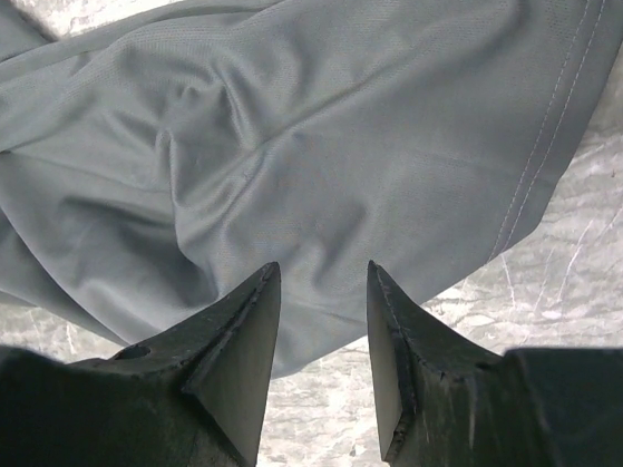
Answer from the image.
Going by depth from the camera, is the spot at column 412, row 135 the nearer one relative to the spot at column 213, row 392?
nope
The spot at column 20, row 343 — depth (mm)? Digits only.
358
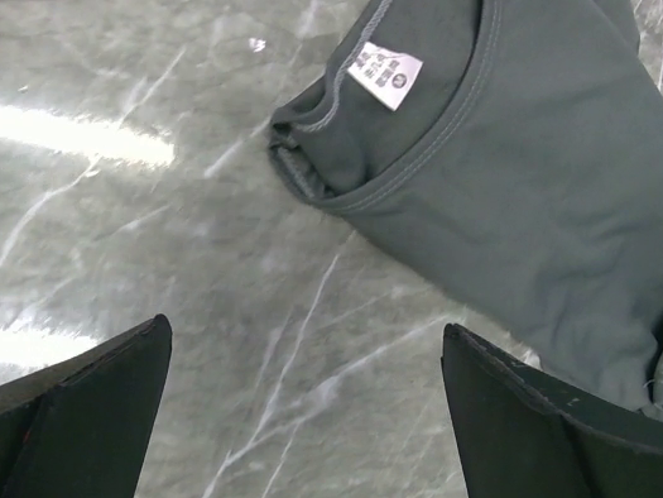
The spot at column 89, row 185 — depth (mm)? Digits only.
220
